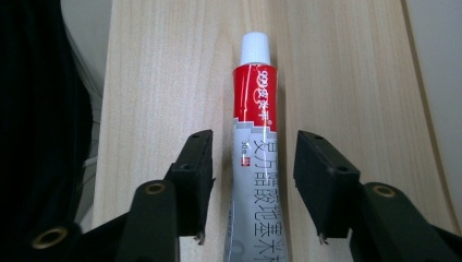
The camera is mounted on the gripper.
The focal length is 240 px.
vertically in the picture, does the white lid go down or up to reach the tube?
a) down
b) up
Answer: a
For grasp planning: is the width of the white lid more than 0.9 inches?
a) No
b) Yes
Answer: a
